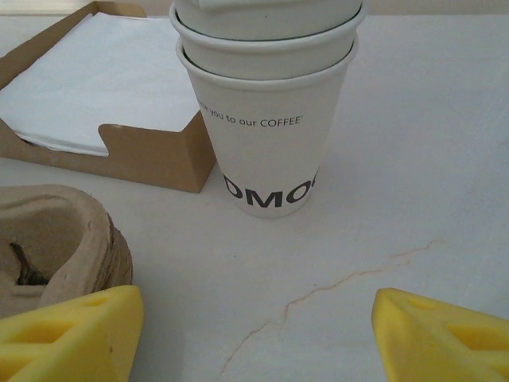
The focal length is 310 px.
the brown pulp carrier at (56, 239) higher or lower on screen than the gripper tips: Higher.
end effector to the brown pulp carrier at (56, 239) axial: 47 millimetres.
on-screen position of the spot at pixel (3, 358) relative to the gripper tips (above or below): Below.
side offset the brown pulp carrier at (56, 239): 92 millimetres left.
